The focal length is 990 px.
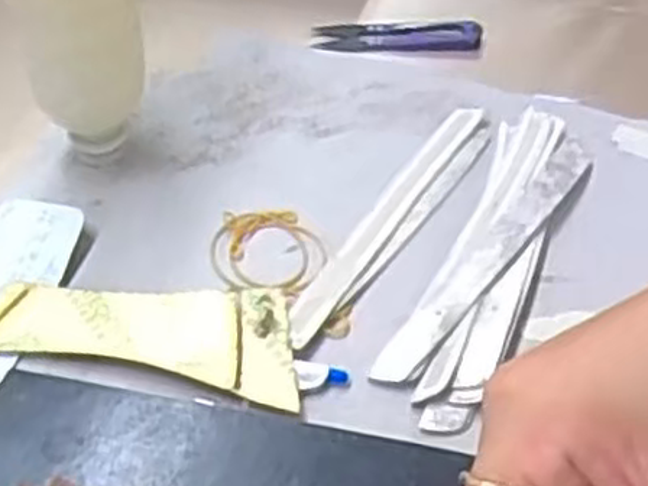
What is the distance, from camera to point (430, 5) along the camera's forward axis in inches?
24.46

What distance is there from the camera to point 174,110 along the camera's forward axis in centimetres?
56.2

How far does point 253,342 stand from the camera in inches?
17.67

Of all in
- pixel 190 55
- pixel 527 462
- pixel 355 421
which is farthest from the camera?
pixel 190 55

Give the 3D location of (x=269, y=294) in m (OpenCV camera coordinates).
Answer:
(-0.026, 0.024, 0.465)

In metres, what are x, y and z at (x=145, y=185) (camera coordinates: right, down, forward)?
(-0.095, -0.030, 0.522)

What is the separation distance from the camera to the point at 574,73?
59.4 cm

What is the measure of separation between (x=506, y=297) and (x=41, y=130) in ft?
0.871

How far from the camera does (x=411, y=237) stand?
50.1cm

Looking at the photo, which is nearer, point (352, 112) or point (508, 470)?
point (508, 470)

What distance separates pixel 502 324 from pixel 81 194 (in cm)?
22.8

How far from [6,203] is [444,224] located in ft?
0.739

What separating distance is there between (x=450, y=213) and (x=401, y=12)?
16.7 cm

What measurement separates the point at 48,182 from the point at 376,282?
18.4cm

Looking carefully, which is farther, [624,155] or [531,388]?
[624,155]

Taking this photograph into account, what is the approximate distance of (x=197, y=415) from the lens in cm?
41.1

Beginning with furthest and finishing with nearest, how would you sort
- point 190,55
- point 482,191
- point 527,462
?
point 190,55, point 482,191, point 527,462

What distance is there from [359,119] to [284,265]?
0.112m

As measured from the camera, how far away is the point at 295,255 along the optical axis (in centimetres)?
49.7

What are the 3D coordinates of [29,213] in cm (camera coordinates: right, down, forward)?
(-14.9, -1.5, 49.6)

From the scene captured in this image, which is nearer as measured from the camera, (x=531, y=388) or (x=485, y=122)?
(x=531, y=388)

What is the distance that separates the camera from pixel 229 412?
0.413m

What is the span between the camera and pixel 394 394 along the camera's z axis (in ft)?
1.457
